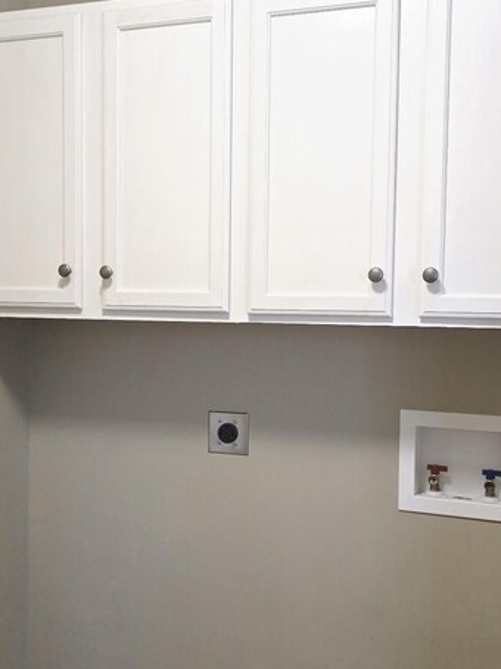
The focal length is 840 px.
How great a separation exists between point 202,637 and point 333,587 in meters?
0.43

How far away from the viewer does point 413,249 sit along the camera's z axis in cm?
183

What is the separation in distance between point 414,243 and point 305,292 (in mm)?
264

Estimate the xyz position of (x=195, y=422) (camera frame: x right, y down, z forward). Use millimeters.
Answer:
(-158, 251, 2378)

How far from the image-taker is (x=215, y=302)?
198 centimetres

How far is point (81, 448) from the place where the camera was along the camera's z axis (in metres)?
2.50

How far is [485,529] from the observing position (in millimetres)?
2138

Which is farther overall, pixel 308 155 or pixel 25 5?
pixel 25 5

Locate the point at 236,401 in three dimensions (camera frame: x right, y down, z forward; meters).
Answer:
(-0.04, 0.19, 2.34)

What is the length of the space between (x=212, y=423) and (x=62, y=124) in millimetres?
901

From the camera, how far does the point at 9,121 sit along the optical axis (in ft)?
7.05

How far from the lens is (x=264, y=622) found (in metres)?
2.34

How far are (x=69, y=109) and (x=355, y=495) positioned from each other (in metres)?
1.24

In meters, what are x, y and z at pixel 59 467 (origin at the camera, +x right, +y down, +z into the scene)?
(-0.58, 0.41, 2.53)

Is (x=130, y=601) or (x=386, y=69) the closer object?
(x=386, y=69)

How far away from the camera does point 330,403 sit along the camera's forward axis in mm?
2247

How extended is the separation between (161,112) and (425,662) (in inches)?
61.4

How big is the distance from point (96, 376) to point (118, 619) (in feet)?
2.40

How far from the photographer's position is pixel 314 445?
2.27 meters

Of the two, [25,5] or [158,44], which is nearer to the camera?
[158,44]

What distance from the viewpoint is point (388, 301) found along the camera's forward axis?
72.9 inches
